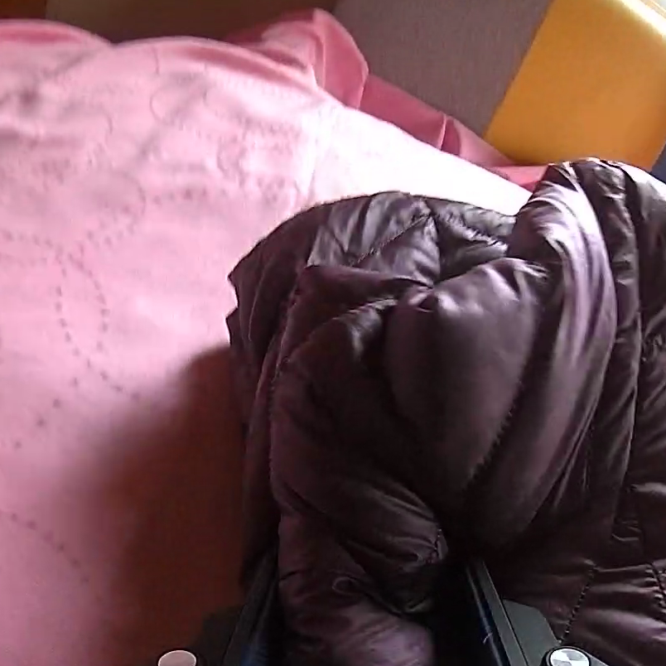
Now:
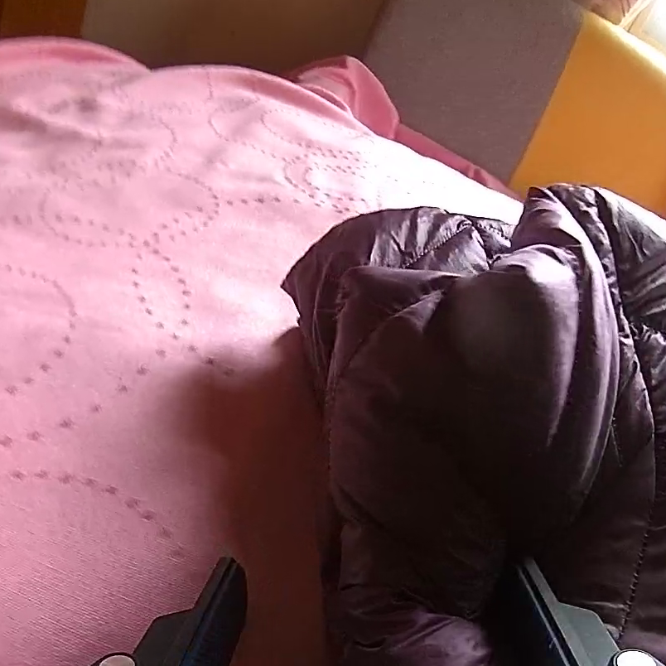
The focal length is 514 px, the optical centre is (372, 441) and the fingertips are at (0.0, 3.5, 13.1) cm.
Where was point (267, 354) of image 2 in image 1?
[177, 376]
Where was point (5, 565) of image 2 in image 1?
out of view
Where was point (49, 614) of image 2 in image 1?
out of view
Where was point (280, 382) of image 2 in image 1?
[187, 405]
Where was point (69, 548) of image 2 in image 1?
[0, 579]
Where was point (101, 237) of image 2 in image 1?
[30, 253]
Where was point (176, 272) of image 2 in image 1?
[97, 289]
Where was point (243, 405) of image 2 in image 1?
[150, 434]
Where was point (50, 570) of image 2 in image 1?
out of view
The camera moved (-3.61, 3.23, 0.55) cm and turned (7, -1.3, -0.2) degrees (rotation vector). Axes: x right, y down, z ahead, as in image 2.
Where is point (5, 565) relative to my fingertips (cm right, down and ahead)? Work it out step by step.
Same point in image 1: out of view, so can't triangulate
Estimated depth ≈ 11.5 cm
Right of the camera ≈ -10.4 cm
Down from the camera ≈ 3.5 cm
Offset = (right, down, depth) - fingertips = (-10.4, 3.5, 11.5) - (0.0, 3.5, 13.1) = (-10.4, 0.0, -1.6) cm
If I closed now, would that point be between the fingertips? no
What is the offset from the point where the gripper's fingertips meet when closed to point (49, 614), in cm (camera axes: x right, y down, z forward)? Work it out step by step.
Same point in image 1: out of view, so can't triangulate
Estimated depth ≈ 11.4 cm
Right of the camera ≈ -8.8 cm
Down from the camera ≈ 4.7 cm
Offset = (right, down, depth) - fingertips = (-8.8, 4.7, 11.4) - (0.0, 3.5, 13.1) = (-8.8, 1.2, -1.7) cm
If I closed now, would that point be between the fingertips? no
